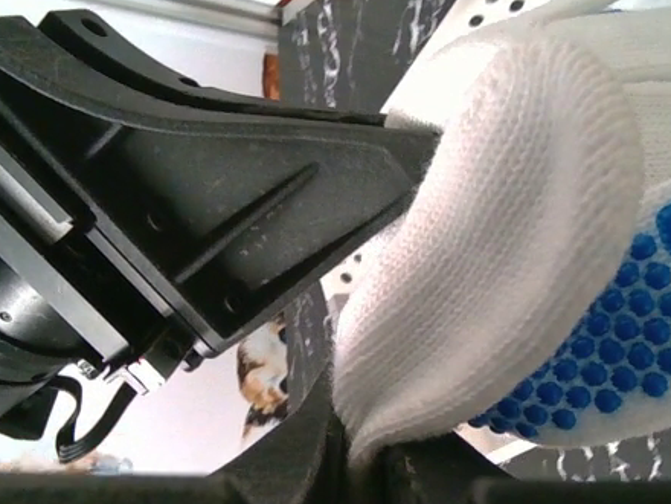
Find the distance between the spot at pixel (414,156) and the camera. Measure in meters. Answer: Looks like 0.155 m.
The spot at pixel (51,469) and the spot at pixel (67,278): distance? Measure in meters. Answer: It's about 0.538 m.
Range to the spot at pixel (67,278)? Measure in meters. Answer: The depth is 0.157 m.
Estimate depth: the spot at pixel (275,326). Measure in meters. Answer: Looks like 0.735 m.
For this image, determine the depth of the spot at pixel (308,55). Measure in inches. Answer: 24.7 in, roughly.
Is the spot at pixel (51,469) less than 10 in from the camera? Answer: No
